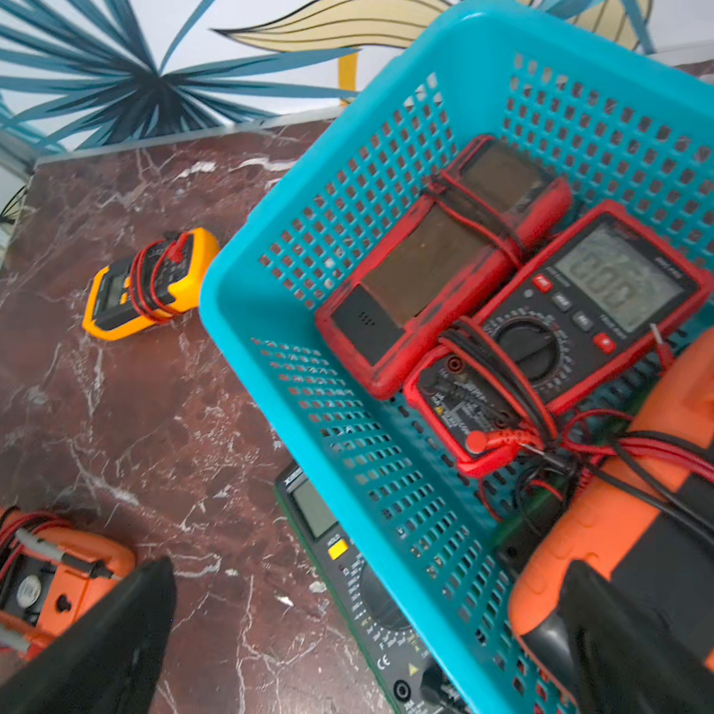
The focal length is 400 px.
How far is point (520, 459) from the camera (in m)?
0.260
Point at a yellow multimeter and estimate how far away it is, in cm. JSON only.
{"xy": [174, 261], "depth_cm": 35.4}
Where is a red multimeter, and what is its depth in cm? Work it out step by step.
Location: (435, 269)
Endpoints: (339, 359), (534, 162)
Size in the image = √((534 - 339)² + (359 - 162)²) = 277 px
Real size ≈ 18.6 cm
Distance from the camera = focal length × real size / size in the image = 400 × 18.6 / 277 = 26.9 cm
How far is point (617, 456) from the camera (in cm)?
18.7
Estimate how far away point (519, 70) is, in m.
0.257
